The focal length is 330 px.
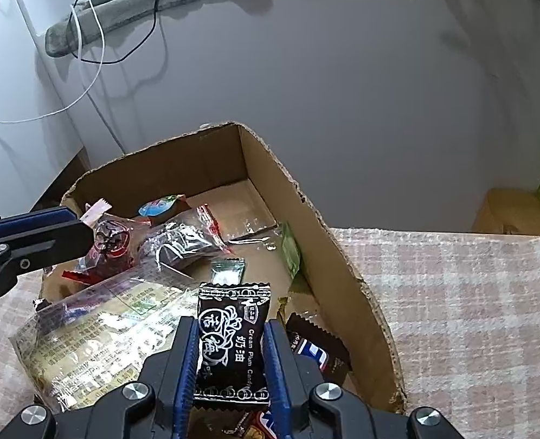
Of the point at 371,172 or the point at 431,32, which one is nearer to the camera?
the point at 431,32

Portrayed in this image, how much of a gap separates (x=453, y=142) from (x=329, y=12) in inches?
13.02

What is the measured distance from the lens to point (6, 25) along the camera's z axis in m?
0.43

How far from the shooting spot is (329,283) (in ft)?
0.61

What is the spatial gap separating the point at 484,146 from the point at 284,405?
26.59 inches

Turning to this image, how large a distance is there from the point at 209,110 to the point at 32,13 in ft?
1.55

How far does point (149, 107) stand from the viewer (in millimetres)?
634

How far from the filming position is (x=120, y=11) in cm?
48.0

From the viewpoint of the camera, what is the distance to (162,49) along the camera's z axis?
0.54 metres

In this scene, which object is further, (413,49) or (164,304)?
(413,49)

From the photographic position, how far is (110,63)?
0.54m

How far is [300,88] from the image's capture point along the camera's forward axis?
1.844 ft

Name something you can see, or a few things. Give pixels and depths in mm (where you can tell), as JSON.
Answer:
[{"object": "black cream plum candy packet", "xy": [232, 340], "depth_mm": 114}, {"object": "large clear noodle packet", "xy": [100, 334]}, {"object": "open cardboard box", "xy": [333, 247], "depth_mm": 169}]

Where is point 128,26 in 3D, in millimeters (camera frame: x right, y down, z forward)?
(-249, -367, 508)

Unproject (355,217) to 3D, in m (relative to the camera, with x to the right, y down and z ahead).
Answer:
(0.196, -0.006, 0.747)

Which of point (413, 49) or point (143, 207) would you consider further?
point (413, 49)

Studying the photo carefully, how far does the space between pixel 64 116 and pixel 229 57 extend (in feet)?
1.40

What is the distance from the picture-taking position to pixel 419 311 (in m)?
0.20
